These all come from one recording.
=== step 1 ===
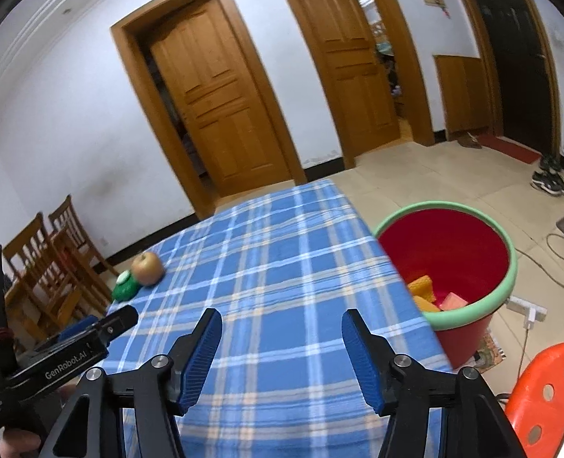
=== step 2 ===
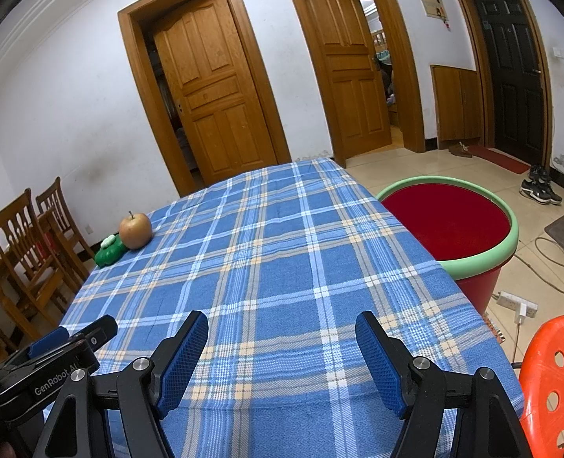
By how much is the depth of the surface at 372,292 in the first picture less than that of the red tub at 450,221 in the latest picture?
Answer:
13 cm
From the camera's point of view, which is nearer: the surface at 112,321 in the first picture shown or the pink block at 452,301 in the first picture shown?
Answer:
the surface at 112,321 in the first picture shown
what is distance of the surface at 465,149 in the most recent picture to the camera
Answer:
176 cm
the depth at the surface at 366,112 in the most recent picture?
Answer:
215 cm
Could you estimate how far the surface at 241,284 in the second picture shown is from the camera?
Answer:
25 cm
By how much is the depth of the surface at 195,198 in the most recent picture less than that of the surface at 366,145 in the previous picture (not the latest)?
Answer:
167 cm
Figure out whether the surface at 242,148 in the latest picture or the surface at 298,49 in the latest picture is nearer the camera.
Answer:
the surface at 298,49 in the latest picture
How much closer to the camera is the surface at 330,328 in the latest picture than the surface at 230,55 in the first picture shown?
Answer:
144 cm
